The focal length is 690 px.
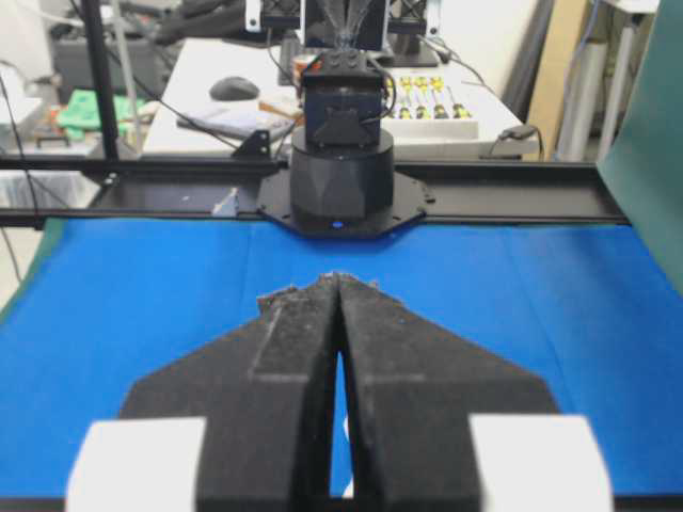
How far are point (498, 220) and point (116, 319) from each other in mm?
427

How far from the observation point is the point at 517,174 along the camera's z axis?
0.900 meters

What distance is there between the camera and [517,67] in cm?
271.4

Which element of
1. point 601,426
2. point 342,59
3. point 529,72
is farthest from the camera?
point 529,72

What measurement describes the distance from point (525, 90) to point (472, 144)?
5.748 ft

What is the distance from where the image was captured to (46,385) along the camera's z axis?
534 mm

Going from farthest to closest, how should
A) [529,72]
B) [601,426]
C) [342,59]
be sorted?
[529,72] > [342,59] > [601,426]

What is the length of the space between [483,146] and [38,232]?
0.699m

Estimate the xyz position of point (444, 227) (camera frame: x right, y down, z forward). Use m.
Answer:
(0.119, -0.046, 0.763)

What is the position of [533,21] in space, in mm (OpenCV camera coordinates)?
(755, -956, 2632)

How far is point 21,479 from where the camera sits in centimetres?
45.6

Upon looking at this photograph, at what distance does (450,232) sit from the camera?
2.478ft

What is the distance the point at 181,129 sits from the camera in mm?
1125

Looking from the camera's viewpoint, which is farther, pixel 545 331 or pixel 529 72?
pixel 529 72

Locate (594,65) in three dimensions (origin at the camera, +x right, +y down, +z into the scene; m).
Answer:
(0.897, -0.711, 2.376)

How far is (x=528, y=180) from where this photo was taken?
2.941ft

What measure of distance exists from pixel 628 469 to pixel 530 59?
8.010 feet

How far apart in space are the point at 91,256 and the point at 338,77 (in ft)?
1.033

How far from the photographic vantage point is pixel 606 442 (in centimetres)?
49.7

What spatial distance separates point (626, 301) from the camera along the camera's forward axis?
0.643 meters

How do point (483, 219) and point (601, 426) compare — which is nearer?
point (601, 426)

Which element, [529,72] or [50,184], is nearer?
[50,184]

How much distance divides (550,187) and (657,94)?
0.176m
